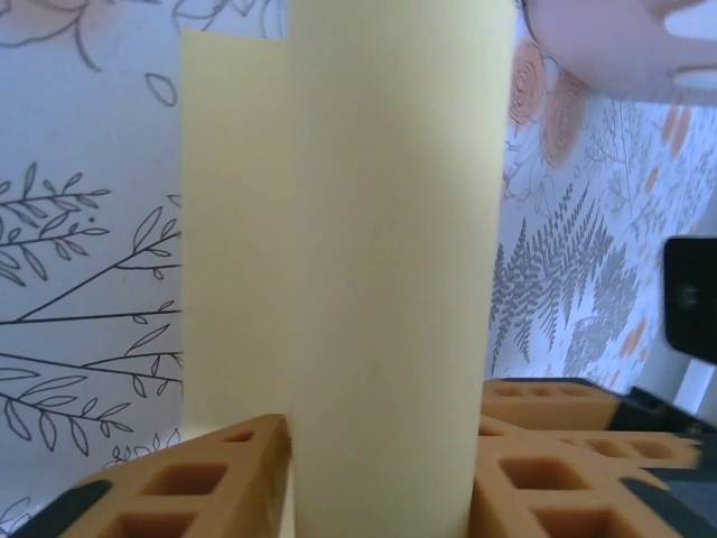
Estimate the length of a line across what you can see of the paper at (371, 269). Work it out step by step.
True size ≈ 2.4 cm
Edges: (299, 269), (492, 269)
Apparent size = 492 − 299 = 193 px
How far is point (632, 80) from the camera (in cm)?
15.4
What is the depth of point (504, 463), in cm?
7.0
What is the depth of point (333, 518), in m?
0.060
